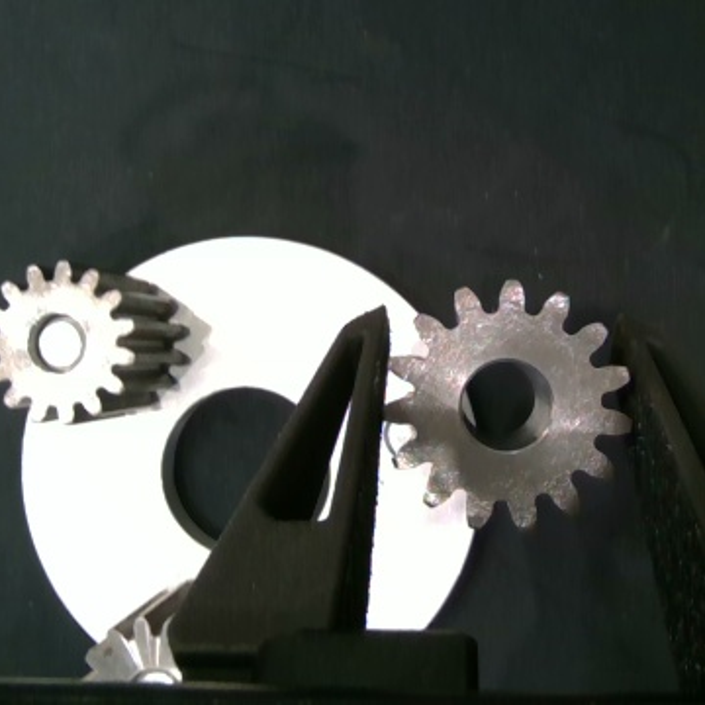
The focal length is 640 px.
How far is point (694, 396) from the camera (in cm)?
9.8
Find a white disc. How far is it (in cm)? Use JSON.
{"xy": [275, 292], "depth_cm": 18.7}
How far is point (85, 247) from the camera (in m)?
0.20
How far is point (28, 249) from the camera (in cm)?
19.8
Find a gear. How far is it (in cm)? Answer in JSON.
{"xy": [514, 467], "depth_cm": 10.9}
